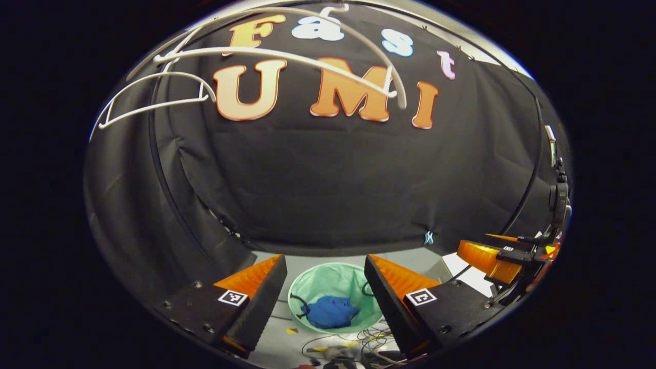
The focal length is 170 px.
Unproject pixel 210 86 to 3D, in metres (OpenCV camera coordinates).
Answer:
(-0.523, -0.512, 0.443)

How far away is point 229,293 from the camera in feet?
0.22

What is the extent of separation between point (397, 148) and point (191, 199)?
1119 millimetres

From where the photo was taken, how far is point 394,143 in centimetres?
73.2

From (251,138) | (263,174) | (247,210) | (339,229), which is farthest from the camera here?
(339,229)

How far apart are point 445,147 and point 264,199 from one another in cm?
110.6

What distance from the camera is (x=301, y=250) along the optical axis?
1.07 metres

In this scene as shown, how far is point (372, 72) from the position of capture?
50.9cm

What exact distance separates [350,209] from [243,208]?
62.2 centimetres

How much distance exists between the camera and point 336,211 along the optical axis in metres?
0.93

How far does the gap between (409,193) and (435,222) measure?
1.511 feet

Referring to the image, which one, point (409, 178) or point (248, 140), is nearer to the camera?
point (248, 140)

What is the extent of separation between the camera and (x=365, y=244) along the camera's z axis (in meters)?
1.14

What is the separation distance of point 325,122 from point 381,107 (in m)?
0.26

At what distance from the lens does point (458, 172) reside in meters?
0.87

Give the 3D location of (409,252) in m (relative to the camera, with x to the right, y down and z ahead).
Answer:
(0.685, 0.623, 1.158)

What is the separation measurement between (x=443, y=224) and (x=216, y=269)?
1.67m

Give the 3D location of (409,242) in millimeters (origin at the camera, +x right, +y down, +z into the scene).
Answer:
(683, 519, 1186)

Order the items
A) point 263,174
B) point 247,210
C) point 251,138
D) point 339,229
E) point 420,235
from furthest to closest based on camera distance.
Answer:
point 420,235, point 339,229, point 247,210, point 263,174, point 251,138

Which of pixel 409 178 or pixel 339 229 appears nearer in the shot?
pixel 409 178

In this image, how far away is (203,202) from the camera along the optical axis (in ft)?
2.35

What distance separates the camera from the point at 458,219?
94.9cm

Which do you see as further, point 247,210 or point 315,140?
point 247,210
